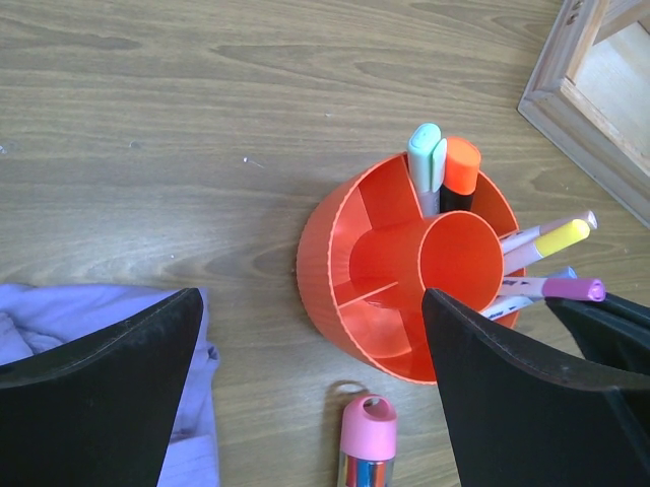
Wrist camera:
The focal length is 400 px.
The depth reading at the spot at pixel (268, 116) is 31.8 cm.
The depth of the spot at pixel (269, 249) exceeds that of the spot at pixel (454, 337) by 19.7 cm.
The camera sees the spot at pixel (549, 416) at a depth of 6.5 cm.
